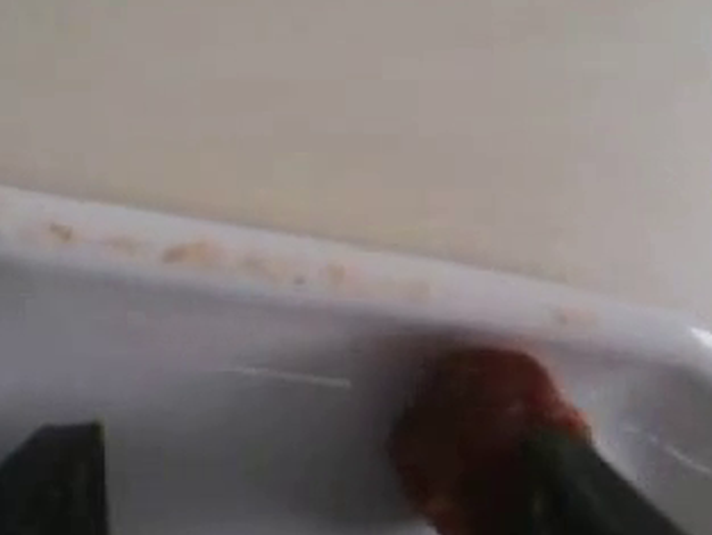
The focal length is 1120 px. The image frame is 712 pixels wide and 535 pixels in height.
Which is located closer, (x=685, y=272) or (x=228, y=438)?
(x=228, y=438)

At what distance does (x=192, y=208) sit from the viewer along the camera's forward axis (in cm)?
12.9

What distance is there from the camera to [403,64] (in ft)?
0.449

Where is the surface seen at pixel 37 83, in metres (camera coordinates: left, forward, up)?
(0.035, 0.120, 0.020)

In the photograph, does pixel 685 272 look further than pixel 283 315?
Yes

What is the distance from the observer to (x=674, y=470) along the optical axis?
0.157 m

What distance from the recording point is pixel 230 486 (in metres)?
0.134

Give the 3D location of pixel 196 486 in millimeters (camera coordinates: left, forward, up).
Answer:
(19, 133, -26)

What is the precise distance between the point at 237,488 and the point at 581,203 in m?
0.058

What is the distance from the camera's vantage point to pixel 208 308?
0.427 feet

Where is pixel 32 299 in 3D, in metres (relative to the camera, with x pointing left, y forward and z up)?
(0.036, 0.122, -0.004)

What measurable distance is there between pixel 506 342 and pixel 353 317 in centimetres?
2.1

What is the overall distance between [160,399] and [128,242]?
0.021 meters

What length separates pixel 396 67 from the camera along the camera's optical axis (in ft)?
0.448

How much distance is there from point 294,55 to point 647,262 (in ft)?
0.189

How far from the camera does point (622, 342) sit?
0.148 metres

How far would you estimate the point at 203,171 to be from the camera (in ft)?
0.423

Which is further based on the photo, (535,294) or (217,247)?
(535,294)

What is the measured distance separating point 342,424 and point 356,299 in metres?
0.016

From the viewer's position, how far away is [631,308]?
0.490ft

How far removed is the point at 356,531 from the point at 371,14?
64 millimetres
